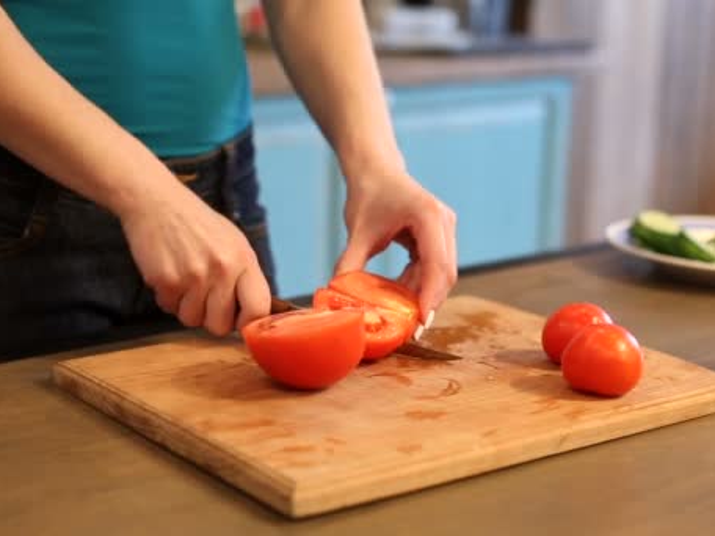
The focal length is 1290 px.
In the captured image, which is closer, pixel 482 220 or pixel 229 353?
pixel 229 353

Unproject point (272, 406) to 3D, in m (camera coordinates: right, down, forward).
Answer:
(-0.07, 0.11, 0.99)

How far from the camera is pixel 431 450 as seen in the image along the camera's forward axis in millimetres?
894

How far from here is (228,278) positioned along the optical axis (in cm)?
108

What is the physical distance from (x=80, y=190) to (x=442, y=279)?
0.34 meters

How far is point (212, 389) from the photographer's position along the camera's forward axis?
1028 mm

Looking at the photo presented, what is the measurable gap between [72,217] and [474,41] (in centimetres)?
202

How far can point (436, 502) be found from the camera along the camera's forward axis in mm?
857

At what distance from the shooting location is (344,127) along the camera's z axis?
4.41 ft

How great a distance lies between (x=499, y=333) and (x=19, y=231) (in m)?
0.49

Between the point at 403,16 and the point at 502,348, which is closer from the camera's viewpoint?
the point at 502,348

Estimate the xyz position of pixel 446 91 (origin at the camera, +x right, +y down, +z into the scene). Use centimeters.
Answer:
(20, -40, 294)

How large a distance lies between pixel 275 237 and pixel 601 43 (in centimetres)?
122

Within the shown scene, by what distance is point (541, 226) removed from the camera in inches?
132

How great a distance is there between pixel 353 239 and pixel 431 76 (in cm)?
164

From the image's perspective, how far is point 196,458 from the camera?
2.97ft

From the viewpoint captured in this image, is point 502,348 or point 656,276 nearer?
point 502,348

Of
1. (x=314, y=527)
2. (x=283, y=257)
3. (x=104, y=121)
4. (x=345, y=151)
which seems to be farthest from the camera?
(x=283, y=257)

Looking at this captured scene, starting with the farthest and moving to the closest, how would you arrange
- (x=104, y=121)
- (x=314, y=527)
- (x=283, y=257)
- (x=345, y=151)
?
(x=283, y=257), (x=345, y=151), (x=104, y=121), (x=314, y=527)

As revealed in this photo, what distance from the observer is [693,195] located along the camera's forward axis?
13.1 feet

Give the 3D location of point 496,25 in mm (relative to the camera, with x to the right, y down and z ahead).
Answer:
(373, -652, 3481)

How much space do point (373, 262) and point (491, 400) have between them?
182 centimetres

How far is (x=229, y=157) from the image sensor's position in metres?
1.39
